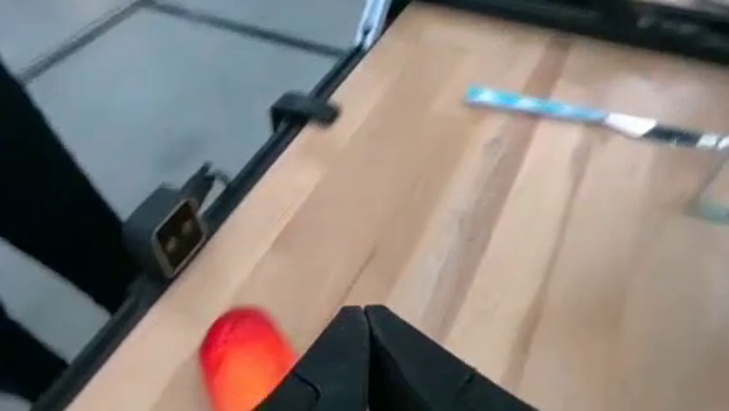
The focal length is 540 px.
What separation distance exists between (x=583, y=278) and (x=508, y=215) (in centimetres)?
6.9

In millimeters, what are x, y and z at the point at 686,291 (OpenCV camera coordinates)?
(212, 57, 371)

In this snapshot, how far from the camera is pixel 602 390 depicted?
320mm

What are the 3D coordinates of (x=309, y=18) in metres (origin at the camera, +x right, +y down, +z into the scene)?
(-0.241, -0.792, 2.295)

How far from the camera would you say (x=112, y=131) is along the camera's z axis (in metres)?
1.765

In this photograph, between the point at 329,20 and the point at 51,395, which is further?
the point at 329,20

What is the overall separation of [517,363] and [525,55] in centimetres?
34.6

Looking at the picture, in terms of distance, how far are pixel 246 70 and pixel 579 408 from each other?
1.920 m

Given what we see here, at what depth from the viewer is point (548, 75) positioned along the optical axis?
1.764 ft

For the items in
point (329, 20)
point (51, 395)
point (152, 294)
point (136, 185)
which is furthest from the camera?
point (329, 20)

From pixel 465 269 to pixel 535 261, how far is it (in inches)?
1.94

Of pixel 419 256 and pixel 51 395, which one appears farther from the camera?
pixel 419 256

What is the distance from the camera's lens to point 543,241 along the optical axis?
1.300ft

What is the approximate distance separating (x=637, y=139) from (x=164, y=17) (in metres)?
2.271

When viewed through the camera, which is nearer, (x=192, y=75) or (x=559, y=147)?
(x=559, y=147)

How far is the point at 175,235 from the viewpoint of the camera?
1.132ft

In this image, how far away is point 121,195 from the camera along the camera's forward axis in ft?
5.119

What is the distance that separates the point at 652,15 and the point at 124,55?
202.0 centimetres

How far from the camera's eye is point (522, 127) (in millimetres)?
483

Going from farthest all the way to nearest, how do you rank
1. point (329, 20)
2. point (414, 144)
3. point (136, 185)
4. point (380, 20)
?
point (329, 20) → point (136, 185) → point (380, 20) → point (414, 144)

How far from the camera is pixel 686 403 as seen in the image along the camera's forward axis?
31.8 cm

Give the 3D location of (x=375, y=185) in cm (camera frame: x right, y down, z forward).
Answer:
(0.7, -1.5, 43.1)

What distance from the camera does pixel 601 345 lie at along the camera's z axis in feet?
1.118
